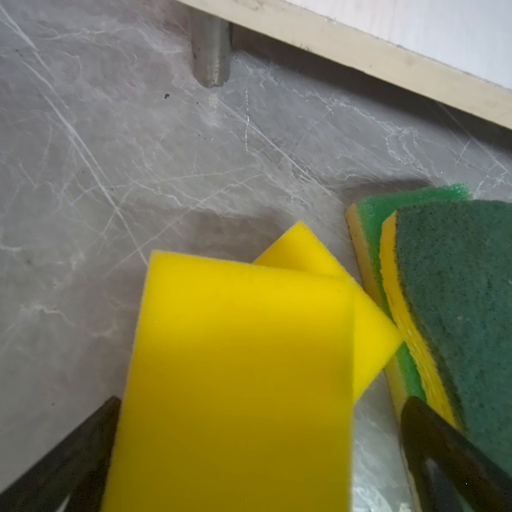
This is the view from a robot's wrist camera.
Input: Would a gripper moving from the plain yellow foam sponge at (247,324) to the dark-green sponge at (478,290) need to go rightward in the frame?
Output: Yes
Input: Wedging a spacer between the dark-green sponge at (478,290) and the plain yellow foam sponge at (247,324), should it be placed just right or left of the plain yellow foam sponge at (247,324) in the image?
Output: Right
